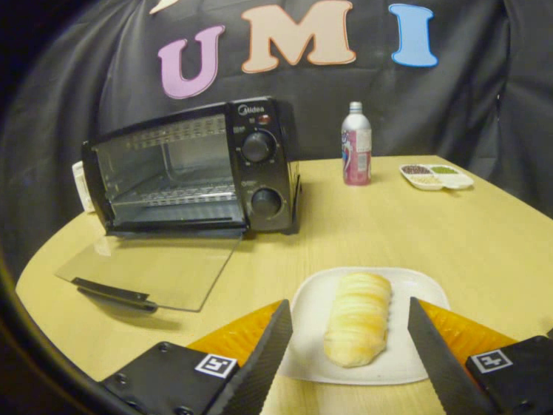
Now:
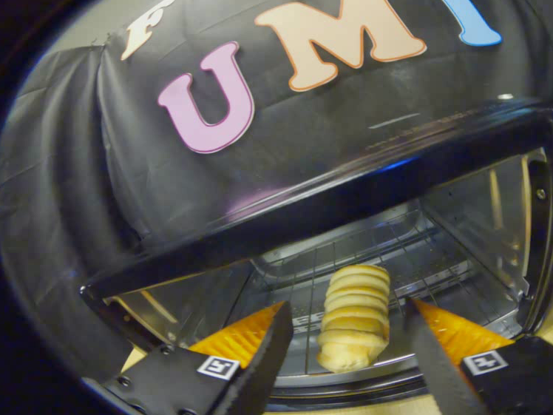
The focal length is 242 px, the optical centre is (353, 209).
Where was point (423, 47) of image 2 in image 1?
[351, 58]
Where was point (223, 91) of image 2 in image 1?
[201, 59]
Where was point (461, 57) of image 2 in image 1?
[384, 72]
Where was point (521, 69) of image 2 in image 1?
[441, 94]
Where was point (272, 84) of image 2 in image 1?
[233, 63]
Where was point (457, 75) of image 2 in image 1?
[371, 84]
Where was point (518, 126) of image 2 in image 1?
[208, 109]
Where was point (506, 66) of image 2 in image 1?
[427, 88]
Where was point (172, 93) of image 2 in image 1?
[169, 50]
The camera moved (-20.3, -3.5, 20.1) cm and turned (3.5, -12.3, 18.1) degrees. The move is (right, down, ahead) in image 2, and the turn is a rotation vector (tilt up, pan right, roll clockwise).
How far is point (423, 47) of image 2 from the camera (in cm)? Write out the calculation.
Same point in image 1: (351, 58)
Lens distortion: too large to triangulate
Depth by eye: about 45.2 cm
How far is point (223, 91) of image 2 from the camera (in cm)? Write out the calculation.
Same point in image 1: (201, 59)
Lens distortion: too large to triangulate
Depth by eye: about 47.5 cm
